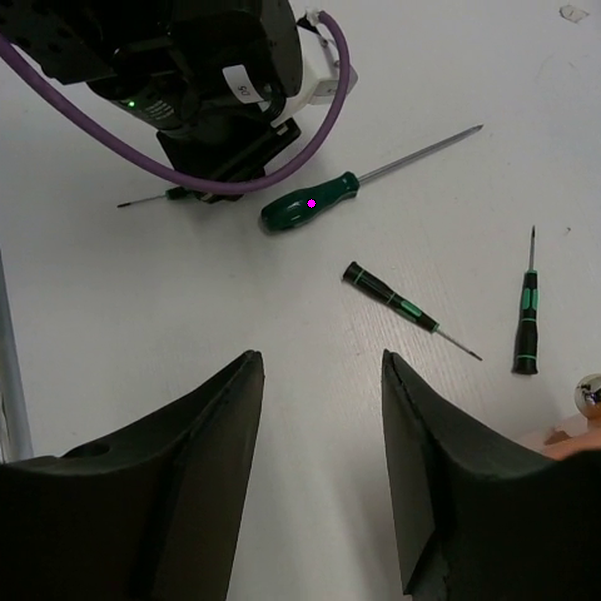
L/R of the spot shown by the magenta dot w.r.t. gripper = left
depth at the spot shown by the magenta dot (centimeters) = 45
